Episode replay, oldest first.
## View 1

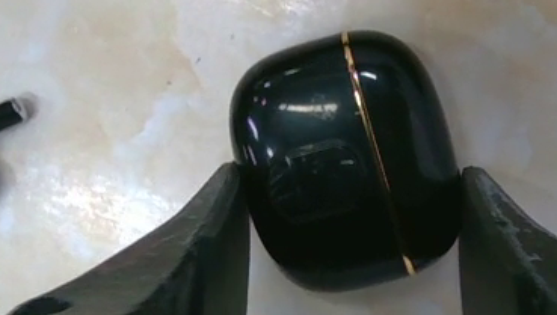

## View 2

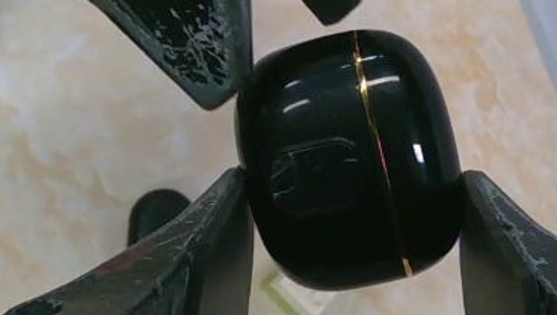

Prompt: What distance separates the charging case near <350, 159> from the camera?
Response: Around 127 millimeters.

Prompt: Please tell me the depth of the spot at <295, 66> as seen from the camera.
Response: 133 millimeters from the camera.

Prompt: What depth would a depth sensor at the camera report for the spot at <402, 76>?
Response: Maybe 129 millimeters.

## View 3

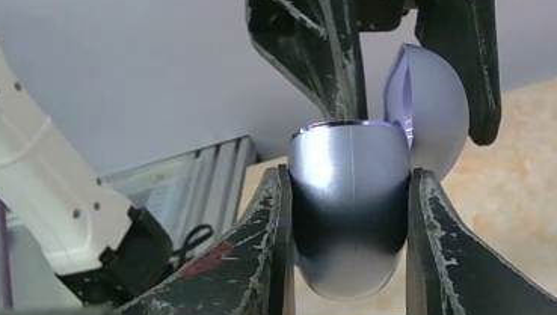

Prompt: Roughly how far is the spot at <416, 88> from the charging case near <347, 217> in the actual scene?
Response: It comes to 34 millimeters.

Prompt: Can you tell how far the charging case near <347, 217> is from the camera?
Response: Estimated at 131 millimeters.

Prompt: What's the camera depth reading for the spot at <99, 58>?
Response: 846 millimeters from the camera.

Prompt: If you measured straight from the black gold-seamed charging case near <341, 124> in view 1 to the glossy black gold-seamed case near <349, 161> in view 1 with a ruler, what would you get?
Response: It's about 8 millimeters.

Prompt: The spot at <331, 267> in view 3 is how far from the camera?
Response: Estimated at 136 millimeters.

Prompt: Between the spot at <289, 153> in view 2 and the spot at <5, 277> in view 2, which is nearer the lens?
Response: The closer one is the spot at <289, 153> in view 2.

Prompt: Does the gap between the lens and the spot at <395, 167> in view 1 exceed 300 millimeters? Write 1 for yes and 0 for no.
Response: 0

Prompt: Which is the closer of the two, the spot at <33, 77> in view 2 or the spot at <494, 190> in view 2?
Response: Looks like the spot at <494, 190> in view 2.

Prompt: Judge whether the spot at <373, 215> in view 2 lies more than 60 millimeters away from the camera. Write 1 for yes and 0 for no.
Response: 1

